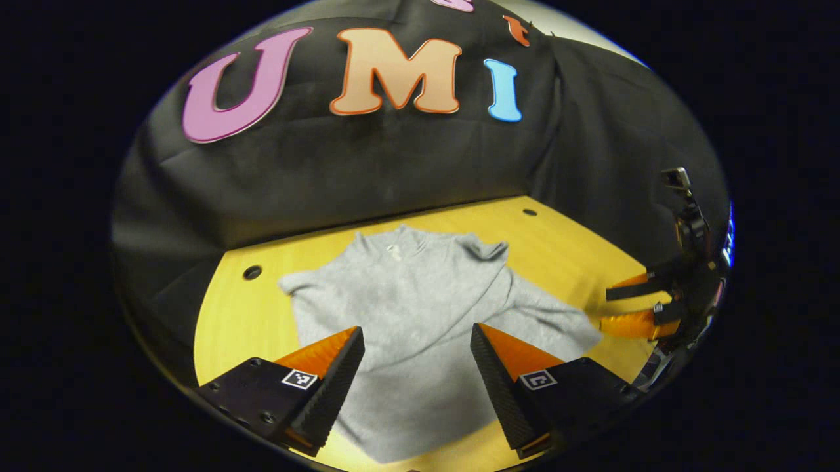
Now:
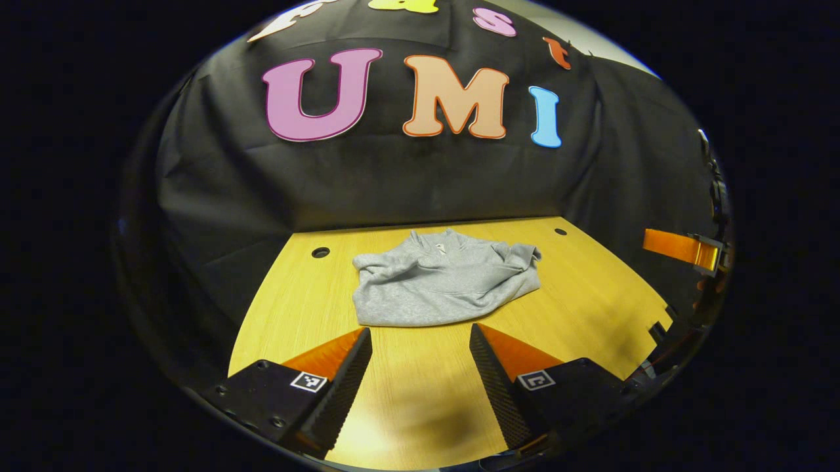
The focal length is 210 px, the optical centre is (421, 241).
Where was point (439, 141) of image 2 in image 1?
[379, 120]
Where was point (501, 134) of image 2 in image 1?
[454, 107]
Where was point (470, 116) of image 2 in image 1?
[415, 88]
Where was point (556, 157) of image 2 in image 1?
[517, 131]
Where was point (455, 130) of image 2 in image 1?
[398, 104]
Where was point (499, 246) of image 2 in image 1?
[466, 239]
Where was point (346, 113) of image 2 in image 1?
[261, 99]
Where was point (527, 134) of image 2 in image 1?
[483, 107]
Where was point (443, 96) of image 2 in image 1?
[382, 67]
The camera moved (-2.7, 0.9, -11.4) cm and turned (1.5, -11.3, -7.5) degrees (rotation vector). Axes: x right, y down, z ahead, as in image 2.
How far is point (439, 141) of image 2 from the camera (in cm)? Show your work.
Same point in image 1: (379, 120)
Lens distortion: too large to triangulate
Estimated depth ≈ 50.6 cm
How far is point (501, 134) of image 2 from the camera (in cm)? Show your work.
Same point in image 1: (454, 107)
Lens distortion: too large to triangulate
Estimated depth ≈ 51.6 cm
